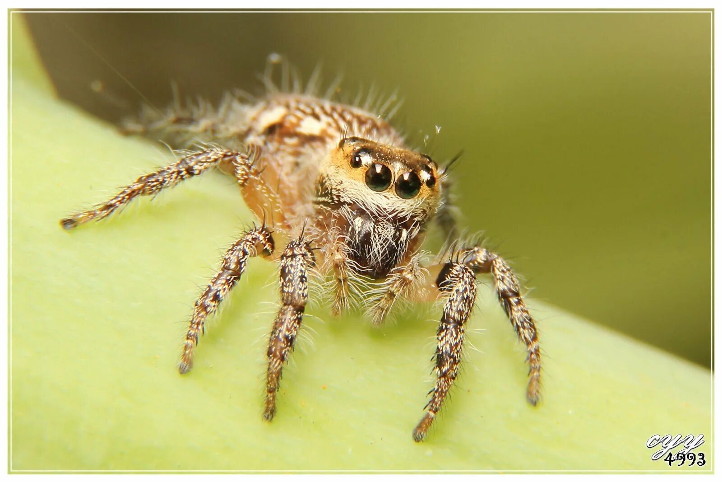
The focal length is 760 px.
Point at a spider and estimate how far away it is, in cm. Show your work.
Location: (328, 220)
Opposite edges: (144, 111), (537, 350)
Span in the image = √((537 − 144)² + (350 − 111)²) = 460 px
Physical span ≈ 1.5 cm
Distance from the camera = focal length × physical span / span in the image = 760 × 1.5 / 460 = 2.5 cm
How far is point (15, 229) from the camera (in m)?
0.021
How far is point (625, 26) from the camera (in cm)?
3.3
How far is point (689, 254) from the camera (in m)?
0.032
